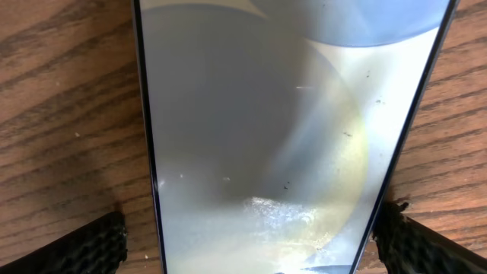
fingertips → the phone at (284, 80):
5.7 cm
